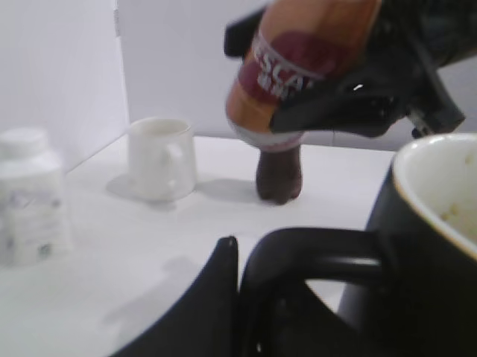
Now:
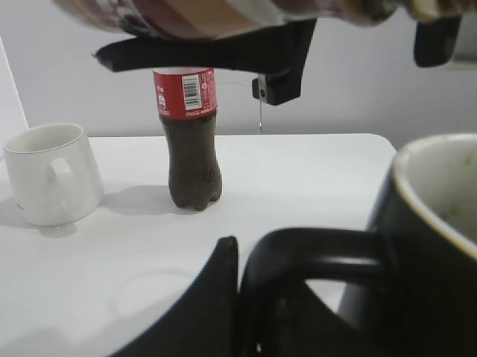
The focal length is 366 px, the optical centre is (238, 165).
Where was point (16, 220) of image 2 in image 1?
[127, 193]
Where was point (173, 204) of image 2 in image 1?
[257, 196]
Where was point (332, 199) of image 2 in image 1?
hidden
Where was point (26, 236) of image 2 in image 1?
[137, 206]
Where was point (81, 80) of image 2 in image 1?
[181, 85]
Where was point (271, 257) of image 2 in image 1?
on the gripper
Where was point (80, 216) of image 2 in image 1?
[179, 196]
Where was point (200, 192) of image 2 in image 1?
[283, 188]
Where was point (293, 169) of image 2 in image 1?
[366, 180]
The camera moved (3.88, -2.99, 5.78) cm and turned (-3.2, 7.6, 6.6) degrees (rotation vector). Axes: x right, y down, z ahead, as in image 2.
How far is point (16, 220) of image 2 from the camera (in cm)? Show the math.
Match in image 1: (127, 193)
Lens distortion: small
Corrected for the turn = (127, 193) rotated by (3.2, -7.6, -6.6) degrees = (75, 189)
Shift in x = 75 − 16 = 59 px
Pixels from centre = 75 − 238 = -163 px
Depth = (focal length × move right − pixels from centre × move ahead) / shift = (366 × 3.88 − (-163) × 5.78) / 59 = (1420.08 − (-942.14)) / 59 = 2362.22 / 59 = 40.0 cm
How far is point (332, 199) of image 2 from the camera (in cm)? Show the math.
Match in image 1: hidden, so can't triangulate
Depth by eye ≈ 42.6 cm
